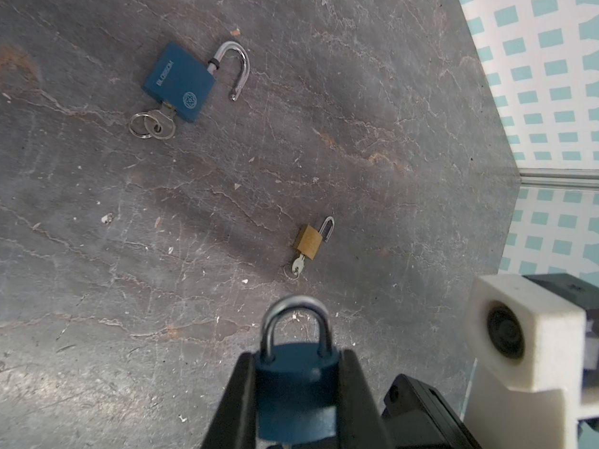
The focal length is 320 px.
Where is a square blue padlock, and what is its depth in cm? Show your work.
Location: (179, 82)
Edges: (167, 102), (197, 59)
Span in the image = sqrt((197 - 167)^2 + (102 - 59)^2) = 52 px
True span ≈ 3.5 cm
Distance from the camera = focal length * true span / span in the image = 320 * 3.5 / 52 = 21.5 cm
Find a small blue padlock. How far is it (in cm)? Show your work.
Location: (297, 367)
Edges: (255, 369), (337, 369)
Span in the image = 337 - 255 = 82 px
True span ≈ 2.1 cm
Distance from the camera = focal length * true span / span in the image = 320 * 2.1 / 82 = 8.2 cm
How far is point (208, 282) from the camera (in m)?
0.249
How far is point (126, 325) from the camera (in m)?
0.213
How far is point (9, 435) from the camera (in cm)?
17.7
